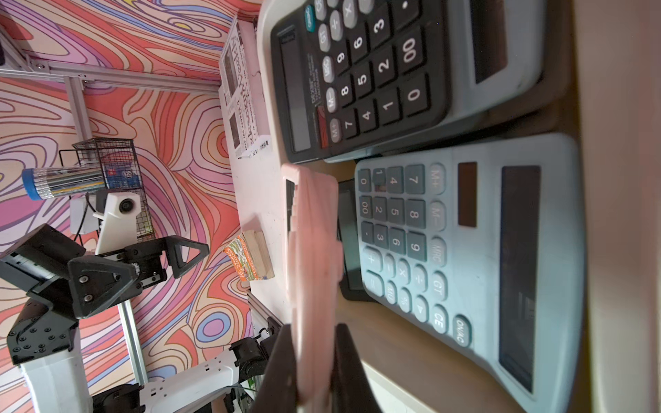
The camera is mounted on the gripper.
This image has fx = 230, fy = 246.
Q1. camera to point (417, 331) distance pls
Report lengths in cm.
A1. Approximately 18.4 cm.

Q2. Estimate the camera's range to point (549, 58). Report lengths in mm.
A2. Close to 88 mm.

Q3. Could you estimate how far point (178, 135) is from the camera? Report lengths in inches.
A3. 30.9 in.

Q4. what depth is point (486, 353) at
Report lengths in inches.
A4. Roughly 5.1 in from the viewpoint.

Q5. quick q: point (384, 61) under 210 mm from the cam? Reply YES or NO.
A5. YES.

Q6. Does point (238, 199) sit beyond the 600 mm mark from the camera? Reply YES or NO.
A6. YES.

